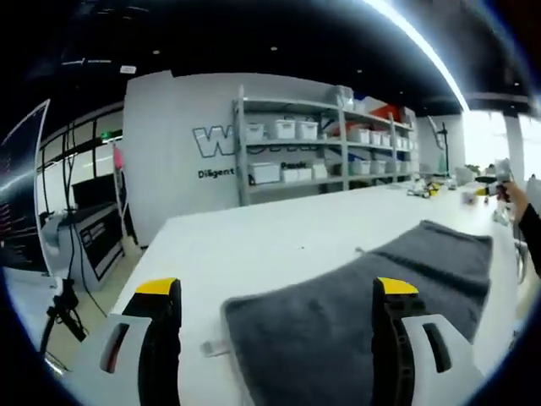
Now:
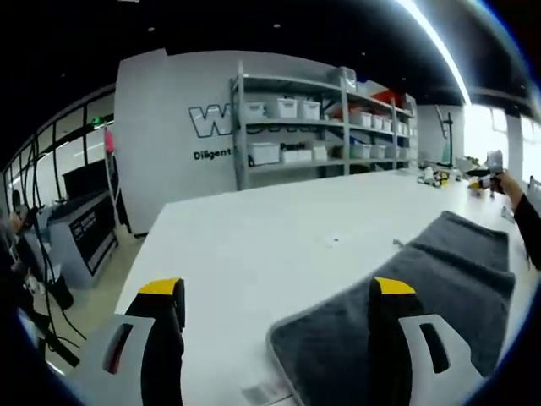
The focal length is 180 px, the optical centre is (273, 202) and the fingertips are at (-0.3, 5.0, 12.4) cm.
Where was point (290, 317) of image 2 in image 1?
[242, 297]
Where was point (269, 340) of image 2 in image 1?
[222, 310]
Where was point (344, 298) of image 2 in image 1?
[293, 290]
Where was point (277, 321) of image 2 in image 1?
[231, 298]
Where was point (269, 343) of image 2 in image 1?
[222, 312]
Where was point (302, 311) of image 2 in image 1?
[253, 294]
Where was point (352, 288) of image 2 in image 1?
[302, 284]
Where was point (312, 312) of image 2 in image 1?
[262, 296]
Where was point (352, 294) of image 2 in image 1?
[300, 289]
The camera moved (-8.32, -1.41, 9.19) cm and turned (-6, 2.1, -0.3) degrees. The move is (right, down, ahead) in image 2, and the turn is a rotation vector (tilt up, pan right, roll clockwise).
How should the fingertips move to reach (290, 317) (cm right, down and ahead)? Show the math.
Match in image 1: (242, 297)
Lens distortion: too large to triangulate
Estimated depth ≈ 19.4 cm
Right of the camera ≈ 2.2 cm
Down from the camera ≈ 14.7 cm
From the fingertips = (right, down, depth) - fingertips = (2.2, 14.7, 19.4) - (-0.3, 5.0, 12.4) = (2.5, 9.7, 7.0) cm
Between the fingers? no
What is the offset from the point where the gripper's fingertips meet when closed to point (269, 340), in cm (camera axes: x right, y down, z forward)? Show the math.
Match in image 1: (222, 310)
Lens distortion: too large to triangulate
Estimated depth ≈ 16.0 cm
Right of the camera ≈ -0.5 cm
Down from the camera ≈ 15.7 cm
From the fingertips = (right, down, depth) - fingertips = (-0.5, 15.7, 16.0) - (-0.3, 5.0, 12.4) = (-0.2, 10.7, 3.6) cm
Between the fingers? no
